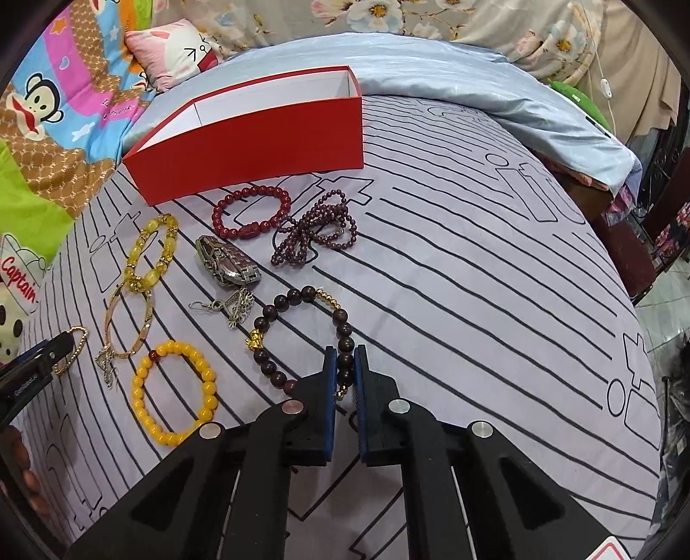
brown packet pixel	not in view
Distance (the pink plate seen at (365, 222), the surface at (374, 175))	not in frame
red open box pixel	(258, 142)
